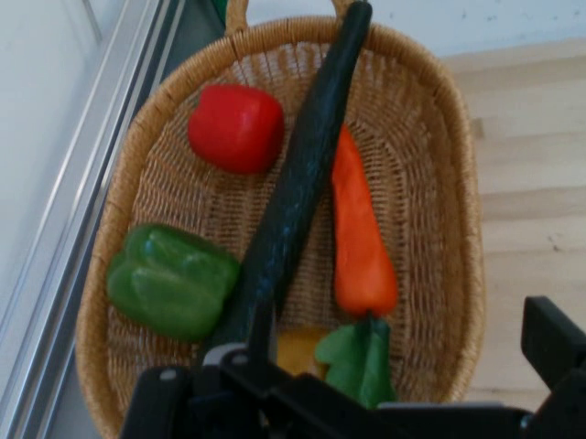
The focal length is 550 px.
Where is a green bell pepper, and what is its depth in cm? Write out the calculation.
Location: (170, 280)
Endpoints: (114, 255), (224, 306)
Size in pixels = sqrt((224 - 114)^2 + (306 - 255)^2) = 121 px
True size: about 8.4 cm
Depth = focal length * true size / size in pixels = 550 * 8.4 / 121 = 38.2 cm
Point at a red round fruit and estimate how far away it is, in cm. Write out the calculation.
Location: (236, 127)
Endpoints: (189, 120), (283, 136)
Size in pixels = sqrt((283 - 189)^2 + (136 - 120)^2) = 95 px
True size: about 7.6 cm
Depth = focal length * true size / size in pixels = 550 * 7.6 / 95 = 44.0 cm
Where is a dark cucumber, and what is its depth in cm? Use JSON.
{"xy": [297, 187], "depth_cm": 39.5}
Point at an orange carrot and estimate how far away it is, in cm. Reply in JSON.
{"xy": [360, 242], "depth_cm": 38.3}
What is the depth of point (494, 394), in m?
0.36
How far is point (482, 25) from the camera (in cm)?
50.5
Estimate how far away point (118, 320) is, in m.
0.40
